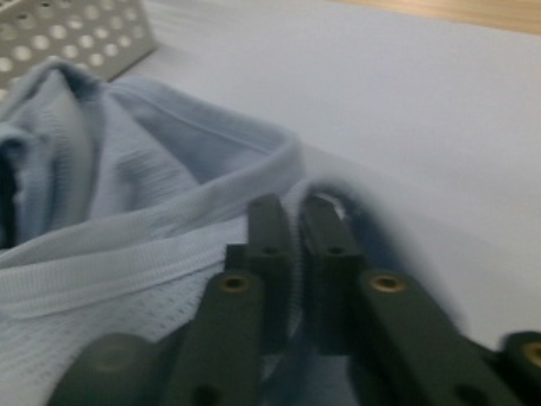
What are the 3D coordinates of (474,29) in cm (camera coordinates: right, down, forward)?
(14.1, -12.0, 25.9)

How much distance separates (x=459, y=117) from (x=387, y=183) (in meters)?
0.063

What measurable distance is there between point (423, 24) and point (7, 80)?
30.1 centimetres

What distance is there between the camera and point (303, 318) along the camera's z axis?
80 millimetres

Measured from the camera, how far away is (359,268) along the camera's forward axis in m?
0.076

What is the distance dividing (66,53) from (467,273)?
0.974 feet

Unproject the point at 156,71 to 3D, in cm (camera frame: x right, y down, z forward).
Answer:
(-9.6, -11.0, 30.4)

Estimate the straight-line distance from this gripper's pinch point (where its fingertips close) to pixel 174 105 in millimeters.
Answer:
88

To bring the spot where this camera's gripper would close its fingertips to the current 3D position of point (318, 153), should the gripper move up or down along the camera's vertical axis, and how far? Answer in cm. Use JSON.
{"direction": "up", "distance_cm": 3.5}

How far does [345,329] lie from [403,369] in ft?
0.084

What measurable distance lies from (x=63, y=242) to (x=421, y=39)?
0.264 meters

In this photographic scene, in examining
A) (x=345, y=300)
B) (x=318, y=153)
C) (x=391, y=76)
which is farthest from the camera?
(x=391, y=76)

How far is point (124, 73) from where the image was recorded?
0.313 m

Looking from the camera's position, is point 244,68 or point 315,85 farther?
point 244,68

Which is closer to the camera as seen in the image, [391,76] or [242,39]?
[391,76]

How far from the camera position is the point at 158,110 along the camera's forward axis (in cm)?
16.8

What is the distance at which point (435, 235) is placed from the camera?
0.560 ft

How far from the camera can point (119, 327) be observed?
3.44 inches

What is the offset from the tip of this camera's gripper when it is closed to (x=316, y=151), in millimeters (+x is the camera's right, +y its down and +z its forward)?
(23, -36, 103)

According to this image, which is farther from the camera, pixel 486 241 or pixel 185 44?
pixel 185 44

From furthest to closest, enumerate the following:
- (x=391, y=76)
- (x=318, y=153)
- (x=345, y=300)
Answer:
(x=391, y=76), (x=318, y=153), (x=345, y=300)

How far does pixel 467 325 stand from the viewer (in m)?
0.146

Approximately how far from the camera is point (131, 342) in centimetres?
5.5

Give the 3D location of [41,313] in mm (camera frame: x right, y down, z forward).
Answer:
(-58, 28, 91)

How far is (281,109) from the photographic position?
0.804 ft

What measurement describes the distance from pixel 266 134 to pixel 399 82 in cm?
13.1

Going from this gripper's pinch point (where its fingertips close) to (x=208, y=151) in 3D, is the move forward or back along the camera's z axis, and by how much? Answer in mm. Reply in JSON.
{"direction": "forward", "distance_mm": 54}
